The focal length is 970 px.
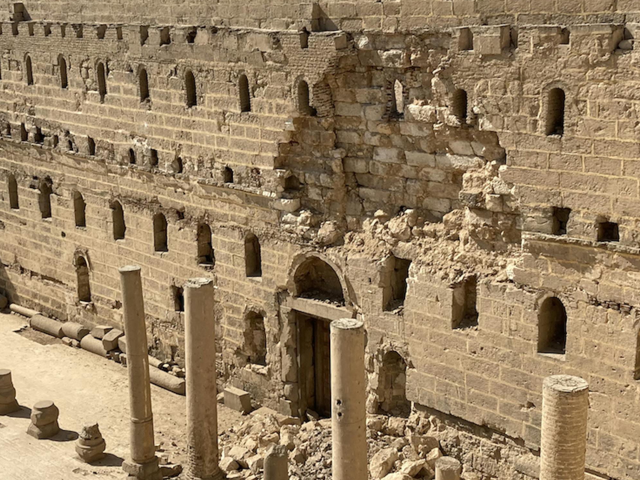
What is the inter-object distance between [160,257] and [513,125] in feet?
25.4

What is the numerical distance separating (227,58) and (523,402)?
6947 mm

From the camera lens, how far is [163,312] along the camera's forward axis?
17.8 metres

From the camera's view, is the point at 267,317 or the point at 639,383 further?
the point at 267,317

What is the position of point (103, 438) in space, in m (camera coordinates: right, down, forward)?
(-3.39, 3.09, 15.09)

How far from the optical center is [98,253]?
1911 cm

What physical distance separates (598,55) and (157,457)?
8.11 m

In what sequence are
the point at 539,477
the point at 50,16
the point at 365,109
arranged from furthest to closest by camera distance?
the point at 50,16, the point at 365,109, the point at 539,477

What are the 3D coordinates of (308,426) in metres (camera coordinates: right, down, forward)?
(-0.18, 2.79, 14.63)

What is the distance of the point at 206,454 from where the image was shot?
42.2 ft

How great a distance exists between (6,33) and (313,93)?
9.18 m

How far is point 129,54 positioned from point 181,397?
6.18 metres

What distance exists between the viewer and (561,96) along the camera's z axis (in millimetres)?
11874

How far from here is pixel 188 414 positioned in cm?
1299

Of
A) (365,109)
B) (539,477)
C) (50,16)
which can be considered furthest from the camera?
(50,16)

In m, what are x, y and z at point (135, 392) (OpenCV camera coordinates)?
(-2.63, 2.16, 13.76)

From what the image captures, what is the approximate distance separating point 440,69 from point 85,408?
28.1ft

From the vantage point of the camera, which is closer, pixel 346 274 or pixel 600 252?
pixel 600 252

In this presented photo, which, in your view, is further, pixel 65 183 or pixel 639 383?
pixel 65 183

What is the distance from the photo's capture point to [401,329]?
1385 centimetres

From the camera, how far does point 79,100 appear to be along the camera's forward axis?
61.3 ft

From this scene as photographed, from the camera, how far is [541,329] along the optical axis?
12.4 metres

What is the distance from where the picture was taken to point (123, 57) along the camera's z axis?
685 inches
